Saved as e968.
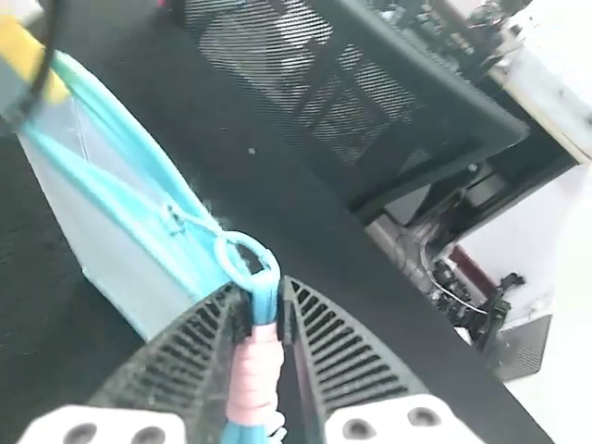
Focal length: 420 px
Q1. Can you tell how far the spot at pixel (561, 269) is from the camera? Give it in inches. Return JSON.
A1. {"result_in": 53}

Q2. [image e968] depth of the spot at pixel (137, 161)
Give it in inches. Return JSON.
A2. {"result_in": 7}

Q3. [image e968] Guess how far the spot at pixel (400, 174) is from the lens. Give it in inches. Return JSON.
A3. {"result_in": 21}

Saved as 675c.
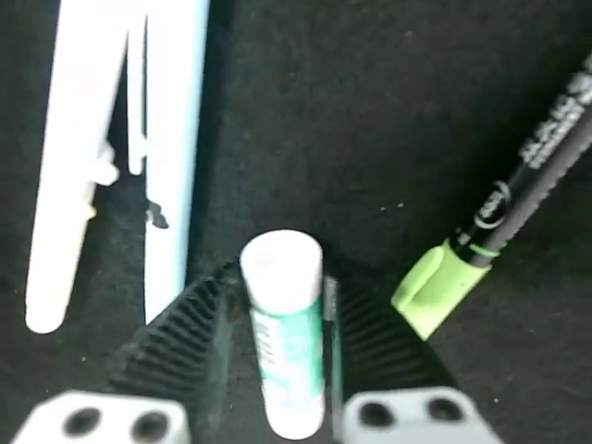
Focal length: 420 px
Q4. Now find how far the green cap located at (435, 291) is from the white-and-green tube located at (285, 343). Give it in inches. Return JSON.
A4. {"result_in": 2}

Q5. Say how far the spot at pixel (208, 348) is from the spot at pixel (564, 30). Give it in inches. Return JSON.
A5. {"result_in": 4}

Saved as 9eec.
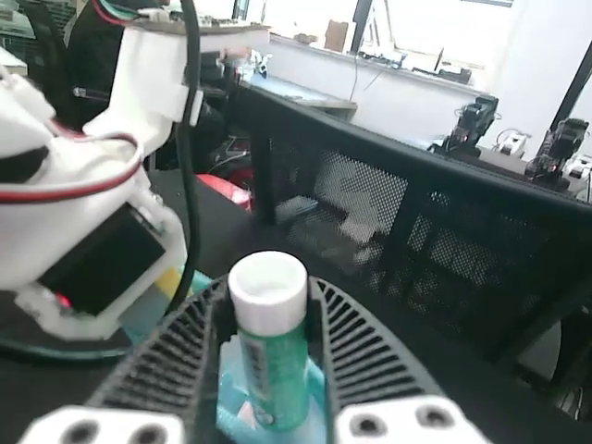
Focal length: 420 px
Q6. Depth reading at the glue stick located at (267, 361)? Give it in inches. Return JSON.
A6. {"result_in": 5}

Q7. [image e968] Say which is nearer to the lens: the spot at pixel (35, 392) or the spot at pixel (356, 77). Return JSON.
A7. {"result": "spot at pixel (35, 392)"}

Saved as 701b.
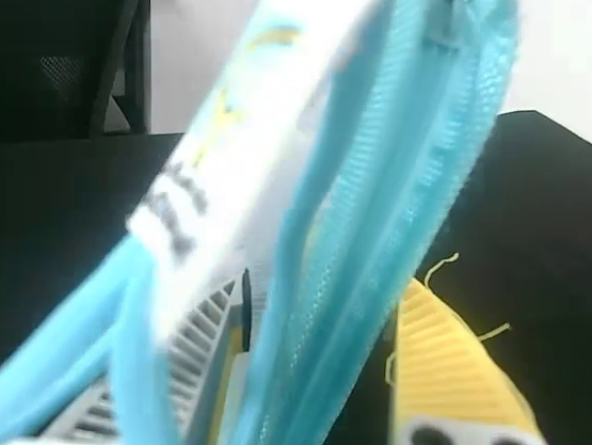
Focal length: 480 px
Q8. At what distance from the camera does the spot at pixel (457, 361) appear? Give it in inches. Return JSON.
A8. {"result_in": 4}

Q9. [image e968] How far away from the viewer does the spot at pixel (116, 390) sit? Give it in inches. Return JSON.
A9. {"result_in": 3}

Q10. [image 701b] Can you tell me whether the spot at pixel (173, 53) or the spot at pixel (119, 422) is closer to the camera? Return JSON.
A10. {"result": "spot at pixel (119, 422)"}

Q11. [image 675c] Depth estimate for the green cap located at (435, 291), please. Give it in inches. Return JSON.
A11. {"result_in": 4}

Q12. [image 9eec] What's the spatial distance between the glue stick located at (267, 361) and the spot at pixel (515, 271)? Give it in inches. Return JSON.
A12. {"result_in": 17}

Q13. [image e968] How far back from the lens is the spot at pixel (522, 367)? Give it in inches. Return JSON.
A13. {"result_in": 45}

